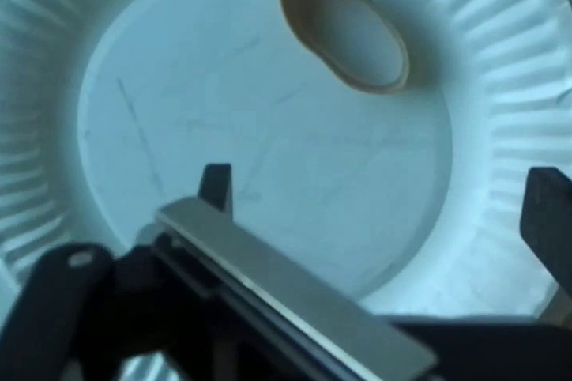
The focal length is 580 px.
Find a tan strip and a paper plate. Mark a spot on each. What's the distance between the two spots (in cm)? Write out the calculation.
Tan strip: pixel (295, 10), depth ~ 20.0 cm
Paper plate: pixel (133, 73), depth ~ 21.8 cm
Difference across the image ~ 6.4 cm
Depth difference = 21.8 - 20.0 = 1.8 cm
Straight-line distance = sqrt(difference across the image**2 + depth difference**2) = sqrt(6.4**2 + 1.8**2) = 6.6 cm
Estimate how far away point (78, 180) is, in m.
0.236
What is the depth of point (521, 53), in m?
0.186
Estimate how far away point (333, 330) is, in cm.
8.2
